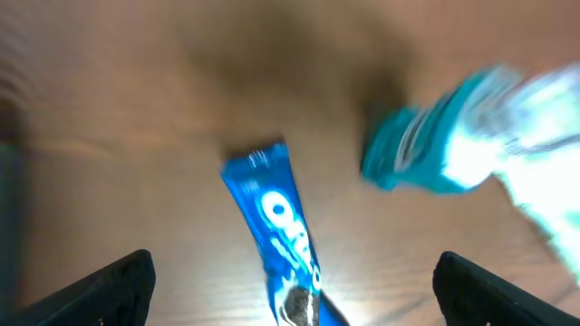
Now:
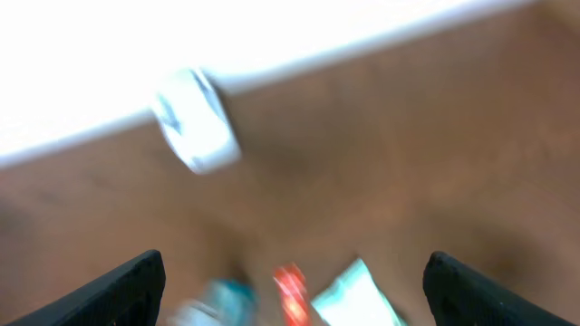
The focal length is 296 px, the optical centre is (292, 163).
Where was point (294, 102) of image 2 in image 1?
out of view
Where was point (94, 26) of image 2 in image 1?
out of view
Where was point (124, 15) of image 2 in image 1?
out of view
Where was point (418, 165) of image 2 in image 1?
out of view
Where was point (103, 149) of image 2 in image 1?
out of view
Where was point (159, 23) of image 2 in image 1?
out of view
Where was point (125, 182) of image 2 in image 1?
out of view
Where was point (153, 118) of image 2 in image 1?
out of view
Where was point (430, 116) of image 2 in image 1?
out of view
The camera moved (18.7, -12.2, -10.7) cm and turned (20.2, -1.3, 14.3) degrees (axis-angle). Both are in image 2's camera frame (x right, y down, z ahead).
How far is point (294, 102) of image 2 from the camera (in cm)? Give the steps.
Match in image 1: out of view, so can't triangulate
Depth ≈ 51.7 cm
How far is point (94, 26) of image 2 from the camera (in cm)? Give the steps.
Match in image 1: out of view, so can't triangulate
Depth ≈ 39.9 cm
